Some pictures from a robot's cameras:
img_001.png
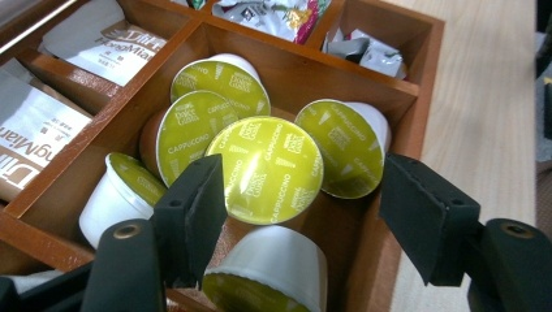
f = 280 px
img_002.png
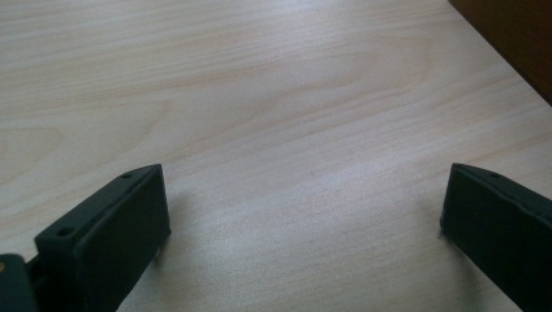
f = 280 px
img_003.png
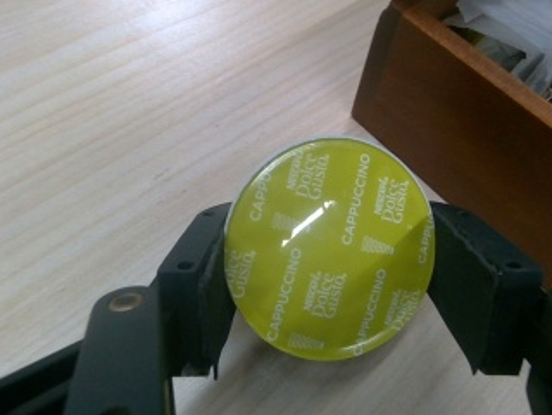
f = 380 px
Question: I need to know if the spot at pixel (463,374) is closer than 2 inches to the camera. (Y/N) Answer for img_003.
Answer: N

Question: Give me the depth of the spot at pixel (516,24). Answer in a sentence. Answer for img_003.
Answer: The distance from the camera to the spot at pixel (516,24) is 4.3 inches.

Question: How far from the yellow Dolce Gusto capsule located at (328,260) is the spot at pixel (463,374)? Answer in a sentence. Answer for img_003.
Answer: The yellow Dolce Gusto capsule located at (328,260) lies at a distance from the spot at pixel (463,374) of about 2.9 inches.

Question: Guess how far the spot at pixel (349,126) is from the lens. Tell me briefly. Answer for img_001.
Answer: The spot at pixel (349,126) sits 5.2 inches from the camera.

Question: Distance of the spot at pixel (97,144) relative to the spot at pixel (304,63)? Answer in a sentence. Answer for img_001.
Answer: The straight-line distance between the spot at pixel (304,63) and the spot at pixel (97,144) is 4.1 inches.

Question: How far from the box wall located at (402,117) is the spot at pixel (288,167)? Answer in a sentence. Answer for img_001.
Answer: Measured point to point, the spot at pixel (288,167) and the box wall located at (402,117) are 2.7 inches apart.

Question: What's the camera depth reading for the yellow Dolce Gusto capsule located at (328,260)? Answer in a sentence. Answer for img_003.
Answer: Measured from the camera, the yellow Dolce Gusto capsule located at (328,260) is 3.0 inches away.

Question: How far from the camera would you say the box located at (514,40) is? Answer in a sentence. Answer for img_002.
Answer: Measured from the camera, the box located at (514,40) is 5.0 inches away.

